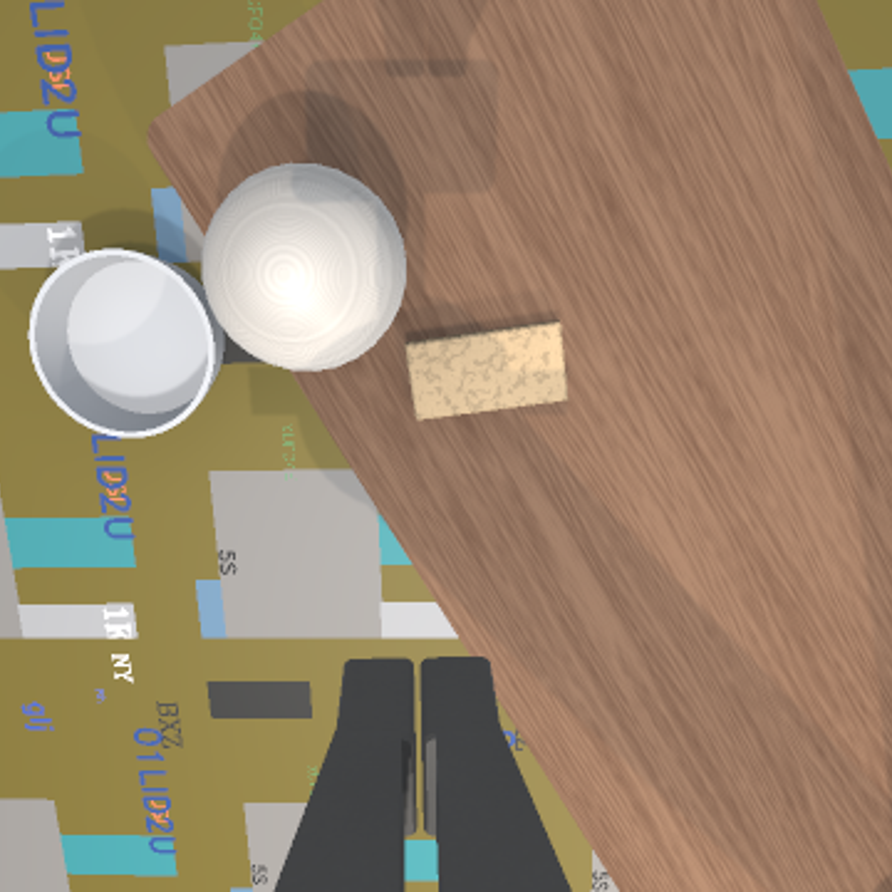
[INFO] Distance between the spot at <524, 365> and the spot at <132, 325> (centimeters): 15 centimetres
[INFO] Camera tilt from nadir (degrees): 15 degrees
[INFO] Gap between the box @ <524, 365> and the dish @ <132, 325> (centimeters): 7 centimetres
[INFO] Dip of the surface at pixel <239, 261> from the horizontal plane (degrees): 27 degrees
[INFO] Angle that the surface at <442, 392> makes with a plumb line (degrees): 90 degrees
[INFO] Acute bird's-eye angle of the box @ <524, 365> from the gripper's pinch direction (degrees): 7 degrees
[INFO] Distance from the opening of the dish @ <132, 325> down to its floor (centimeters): 2 centimetres
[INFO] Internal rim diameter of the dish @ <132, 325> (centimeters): 6 centimetres
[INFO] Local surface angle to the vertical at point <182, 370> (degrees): 90 degrees
